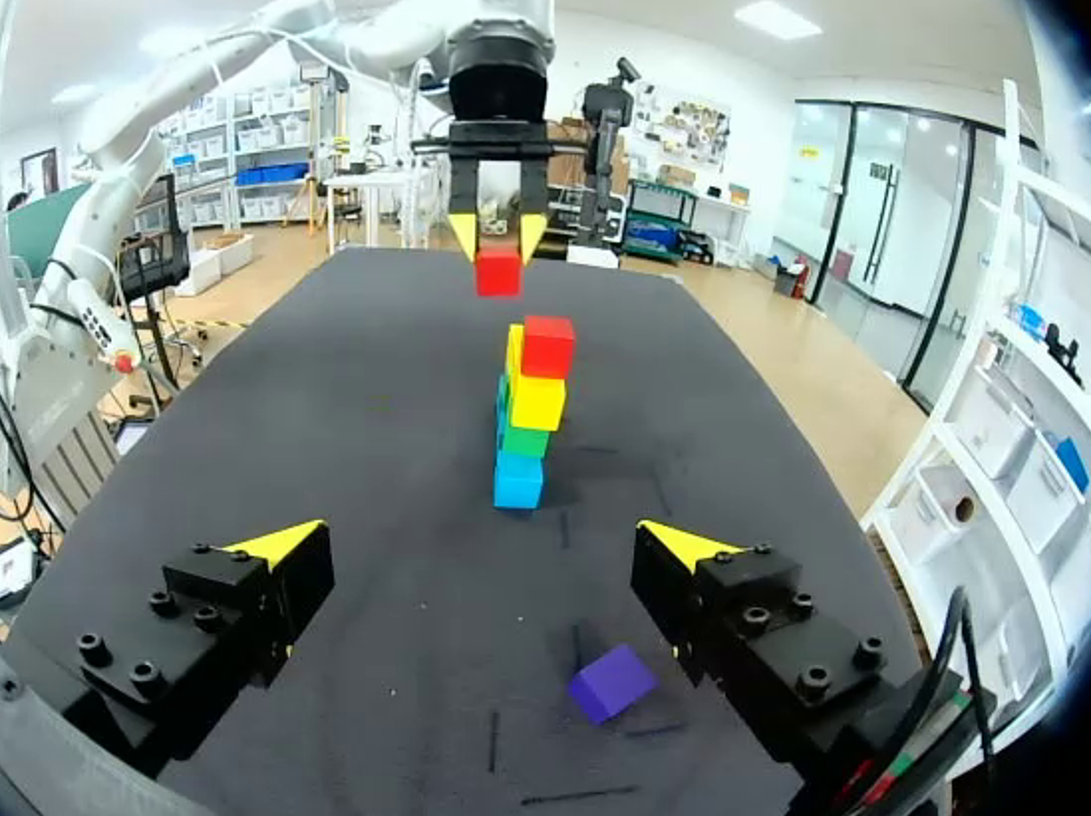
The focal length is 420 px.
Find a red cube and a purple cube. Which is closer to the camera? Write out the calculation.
Red cube: pixel (549, 336), depth ≈ 25.3 cm
Purple cube: pixel (615, 681), depth ≈ 15.6 cm
Comparison: 15.6 < 25.3
Closer: purple cube
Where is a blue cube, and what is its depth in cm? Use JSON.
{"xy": [517, 475], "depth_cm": 27.6}
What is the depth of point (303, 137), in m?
3.509
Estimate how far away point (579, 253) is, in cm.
257.2
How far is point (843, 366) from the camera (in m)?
2.431
